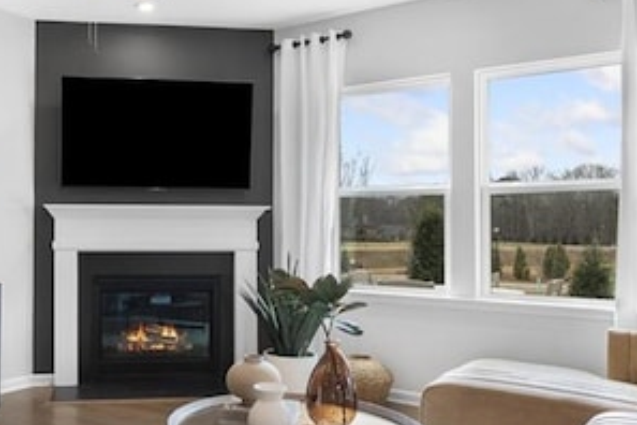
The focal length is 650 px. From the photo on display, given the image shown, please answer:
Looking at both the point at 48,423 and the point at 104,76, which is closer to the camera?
the point at 48,423

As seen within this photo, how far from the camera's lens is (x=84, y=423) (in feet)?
12.4

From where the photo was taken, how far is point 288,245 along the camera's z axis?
5116 millimetres

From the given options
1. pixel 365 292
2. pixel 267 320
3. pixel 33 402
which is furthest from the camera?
pixel 365 292

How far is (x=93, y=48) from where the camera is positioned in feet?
15.9

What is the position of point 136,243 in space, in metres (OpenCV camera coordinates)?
(-1.38, 0.24, 4.77)

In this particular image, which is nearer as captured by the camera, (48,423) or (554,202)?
(48,423)

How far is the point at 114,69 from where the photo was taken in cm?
488

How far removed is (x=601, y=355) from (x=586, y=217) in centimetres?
84

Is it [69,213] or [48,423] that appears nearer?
[48,423]

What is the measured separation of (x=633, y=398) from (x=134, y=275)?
3203 mm

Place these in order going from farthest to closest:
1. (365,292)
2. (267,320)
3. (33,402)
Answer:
(365,292)
(33,402)
(267,320)

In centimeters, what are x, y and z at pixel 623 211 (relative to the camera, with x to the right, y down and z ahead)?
(166, 1, 420)

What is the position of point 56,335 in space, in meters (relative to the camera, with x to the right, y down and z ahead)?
(-1.96, 0.92, 4.57)

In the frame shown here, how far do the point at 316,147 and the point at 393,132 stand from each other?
0.56m

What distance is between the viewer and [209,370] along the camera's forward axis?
196 inches

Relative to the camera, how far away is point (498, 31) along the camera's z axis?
4.68 meters

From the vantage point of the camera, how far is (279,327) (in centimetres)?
329

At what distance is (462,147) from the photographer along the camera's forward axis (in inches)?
188

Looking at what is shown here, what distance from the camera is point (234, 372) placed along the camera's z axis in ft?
9.07

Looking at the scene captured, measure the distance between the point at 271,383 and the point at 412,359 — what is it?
2.40 m

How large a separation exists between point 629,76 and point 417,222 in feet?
4.96

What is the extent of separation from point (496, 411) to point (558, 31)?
2.41 metres
